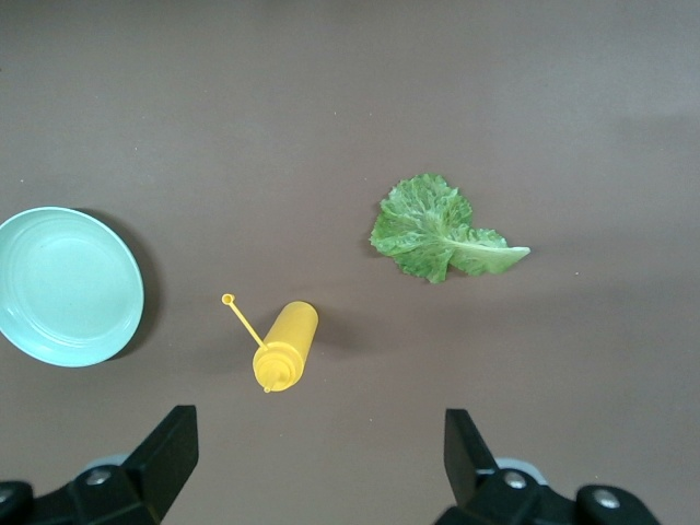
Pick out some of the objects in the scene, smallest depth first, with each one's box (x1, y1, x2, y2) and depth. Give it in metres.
1. yellow squeeze bottle: [222, 294, 318, 393], 0.380 m
2. green lettuce leaf: [370, 174, 530, 283], 0.485 m
3. light blue plate: [0, 207, 144, 366], 0.527 m

